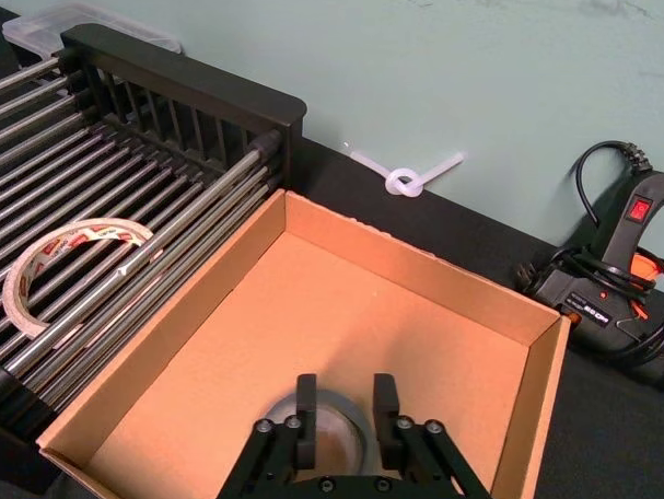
**Question:** I want to know how far pixel [13, 410] is from pixel [230, 259]. Use millimeters. Roughly is fine. Just the number.
**Answer:** 131

**Question:** Estimate how far from the lens pixel [501, 22] is. Use millimeters. Roughly is fine. Just the number.
**Answer:** 254

**Question:** how far away is pixel [261, 131] from the camera in this shot
Use millimeters. Roughly is fine. Just the number.
**Answer:** 283

**Question:** Who's closer to the camera, pixel [511, 224] or pixel [428, 308]?
**Answer:** pixel [428, 308]

**Question:** Distance of pixel [230, 259] from the lens in millimeters? Roughly is fine. Just the number.
**Answer:** 269

**Question:** Can you tell how far pixel [515, 425] is from the camera in millimeters? Roughly is fine. Just the number.
**Answer:** 229

**Question:** Give me the depth of pixel [13, 410]. Use millimeters. Roughly is fine. Just the number.
**Answer:** 172

